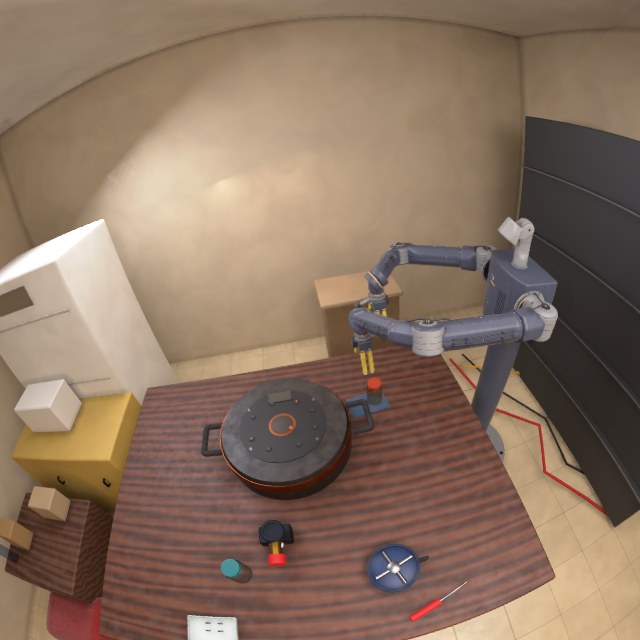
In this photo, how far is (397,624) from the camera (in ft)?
2.212

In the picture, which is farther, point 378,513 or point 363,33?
point 363,33

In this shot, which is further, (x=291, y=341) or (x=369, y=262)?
(x=291, y=341)

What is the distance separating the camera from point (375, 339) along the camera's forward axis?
2434 millimetres

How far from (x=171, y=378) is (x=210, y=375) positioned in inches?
18.55

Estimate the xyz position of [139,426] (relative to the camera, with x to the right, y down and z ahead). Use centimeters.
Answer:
(-96.3, 56.8, 147.1)

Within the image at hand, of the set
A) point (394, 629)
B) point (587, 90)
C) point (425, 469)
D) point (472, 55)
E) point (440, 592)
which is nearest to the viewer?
point (394, 629)

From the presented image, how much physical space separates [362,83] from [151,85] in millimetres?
1491

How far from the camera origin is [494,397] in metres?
1.447

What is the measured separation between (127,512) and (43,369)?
1172 mm

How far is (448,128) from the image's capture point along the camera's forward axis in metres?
2.075

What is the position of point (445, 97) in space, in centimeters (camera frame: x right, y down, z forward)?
(95.8, -169.8, 192.5)

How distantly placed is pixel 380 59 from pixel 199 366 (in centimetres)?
303.8

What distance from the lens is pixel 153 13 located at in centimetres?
90.3

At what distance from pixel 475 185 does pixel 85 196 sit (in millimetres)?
3223

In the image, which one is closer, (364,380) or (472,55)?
(364,380)

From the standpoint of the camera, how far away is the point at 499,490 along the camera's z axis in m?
0.991

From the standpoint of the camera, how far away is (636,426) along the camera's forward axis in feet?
3.439

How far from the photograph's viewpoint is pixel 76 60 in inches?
40.66

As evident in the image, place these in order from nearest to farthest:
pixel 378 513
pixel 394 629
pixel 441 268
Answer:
pixel 394 629 < pixel 378 513 < pixel 441 268

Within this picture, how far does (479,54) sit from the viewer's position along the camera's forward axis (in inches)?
67.01

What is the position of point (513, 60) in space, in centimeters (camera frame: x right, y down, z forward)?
(160.6, -215.4, 171.2)

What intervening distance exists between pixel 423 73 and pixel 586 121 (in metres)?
1.247
